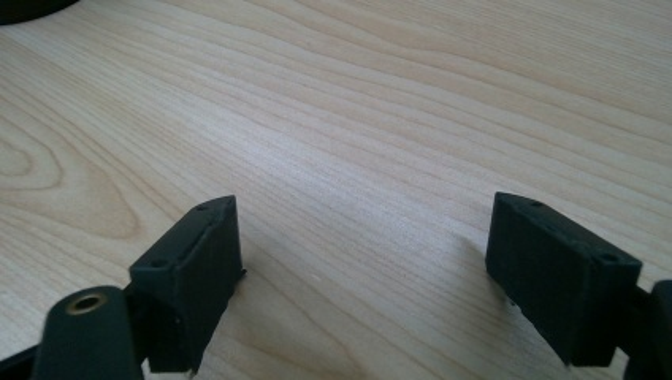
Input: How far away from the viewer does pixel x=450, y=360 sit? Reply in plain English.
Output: Around 3.7 in.
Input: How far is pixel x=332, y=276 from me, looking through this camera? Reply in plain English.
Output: It's 4.1 in away.
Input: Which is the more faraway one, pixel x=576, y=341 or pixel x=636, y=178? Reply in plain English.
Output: Pixel x=636, y=178 is the more distant one.
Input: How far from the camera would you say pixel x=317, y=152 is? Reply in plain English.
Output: Somewhere near 4.9 in.
